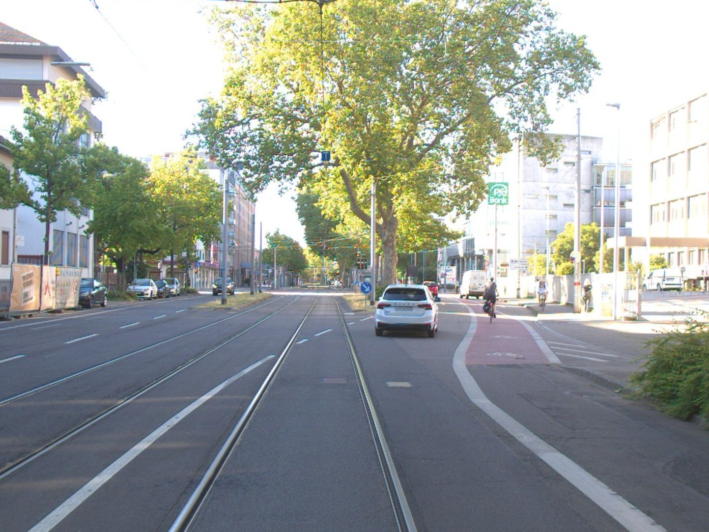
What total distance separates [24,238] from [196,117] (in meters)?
12.2

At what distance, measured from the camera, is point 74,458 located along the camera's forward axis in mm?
7010

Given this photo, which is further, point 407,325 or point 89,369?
point 407,325

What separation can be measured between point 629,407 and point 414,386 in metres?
3.09

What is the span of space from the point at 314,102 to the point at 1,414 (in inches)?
1426

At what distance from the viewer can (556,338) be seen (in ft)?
76.9

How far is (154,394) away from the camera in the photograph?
1098 centimetres

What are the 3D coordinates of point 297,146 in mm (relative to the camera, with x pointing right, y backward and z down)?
(-3424, -49514, -6848)

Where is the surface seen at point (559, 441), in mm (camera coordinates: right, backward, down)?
(2037, -8105, 1662)

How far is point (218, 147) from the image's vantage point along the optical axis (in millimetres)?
50424

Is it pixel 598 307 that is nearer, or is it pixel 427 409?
pixel 427 409

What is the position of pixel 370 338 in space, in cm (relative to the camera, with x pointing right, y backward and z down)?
(44, -2226, 188)

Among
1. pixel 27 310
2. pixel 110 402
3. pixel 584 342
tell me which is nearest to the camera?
pixel 110 402

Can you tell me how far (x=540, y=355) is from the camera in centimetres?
1838

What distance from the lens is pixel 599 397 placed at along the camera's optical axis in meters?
11.5

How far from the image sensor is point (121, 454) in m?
7.30

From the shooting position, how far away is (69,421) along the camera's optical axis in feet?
29.2

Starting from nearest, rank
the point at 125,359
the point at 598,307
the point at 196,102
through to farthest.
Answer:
1. the point at 125,359
2. the point at 598,307
3. the point at 196,102

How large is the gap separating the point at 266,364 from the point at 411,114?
39512 millimetres

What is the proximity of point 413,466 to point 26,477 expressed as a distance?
306 cm

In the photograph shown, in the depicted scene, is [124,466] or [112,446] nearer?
[124,466]

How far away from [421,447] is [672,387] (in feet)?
14.7

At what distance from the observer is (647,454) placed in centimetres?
752
